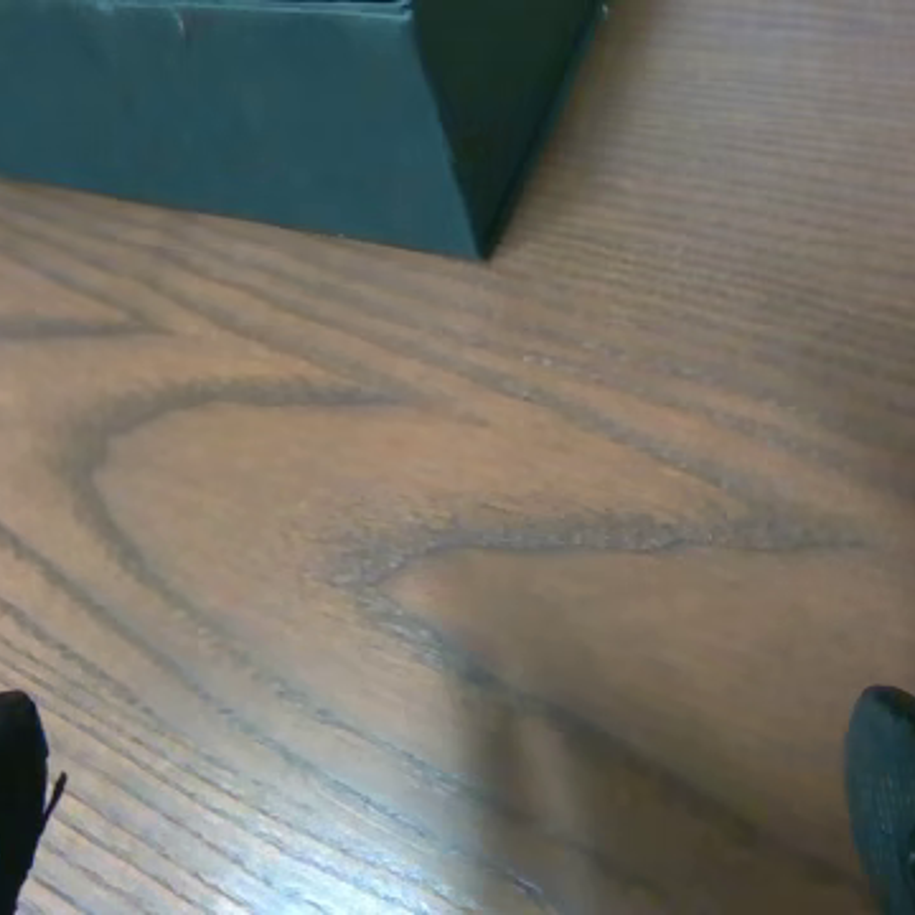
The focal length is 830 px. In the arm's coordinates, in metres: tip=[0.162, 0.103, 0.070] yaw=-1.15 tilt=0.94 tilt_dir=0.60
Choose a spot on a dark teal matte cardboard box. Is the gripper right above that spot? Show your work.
Dark teal matte cardboard box: pixel (326, 115)
Spot straight below the gripper: (533, 817)
Offset right in the image ≈ -0.036 m
Offset up in the image ≈ 0.152 m
Image right, in the arm's axes = (cos(yaw), sin(yaw)) = (cos(-1.15), sin(-1.15)) = (0.408, -0.913)
Image up, in the arm's axes = (-sin(yaw), cos(yaw)) = (0.913, 0.408)
Move = offset right × image right + offset up × image up = -0.036 × (0.408, -0.913) + 0.152 × (0.913, 0.408) = (0.124, 0.095) m
New position = tip + move = (0.162, 0.103) + (0.124, 0.095) = (0.286, 0.198) m
Distance to move = √(0.124² + 0.095²) = 0.156 m
Lined up (within 0.02 m)? 0.156 ≥ 0.02, so no
